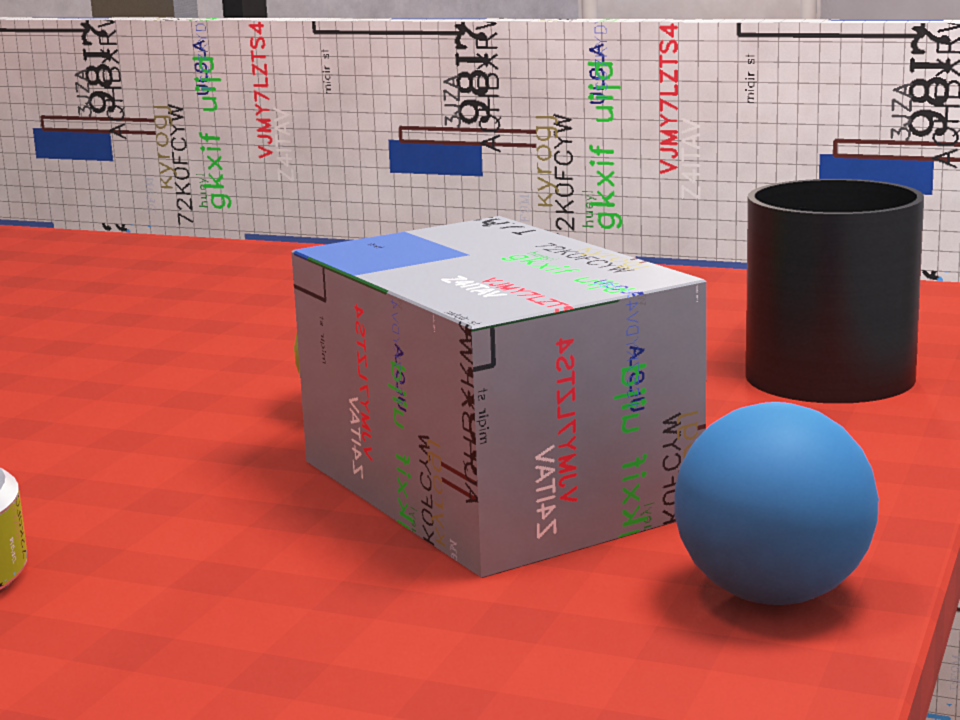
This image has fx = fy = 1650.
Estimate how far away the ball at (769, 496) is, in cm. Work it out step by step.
Physical size ≈ 6.5 cm
Opposite edges: (704, 431), (848, 575)
Apparent size = √((848 − 704)² + (575 − 431)²) = 204 px
Distance = focal length × physical size / apparent size = 1650 × 6.5 / 204 = 52.6 cm
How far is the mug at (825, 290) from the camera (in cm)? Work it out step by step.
Physical size ≈ 7.7 cm
Opposite edges: (746, 290), (919, 292)
Apparent size = √((919 − 746)² + (292 − 290)²) = 173 px
Distance = focal length × physical size / apparent size = 1650 × 7.7 / 173 = 73.4 cm
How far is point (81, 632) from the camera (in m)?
0.55
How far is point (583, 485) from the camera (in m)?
0.59
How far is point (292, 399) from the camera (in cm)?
77.4
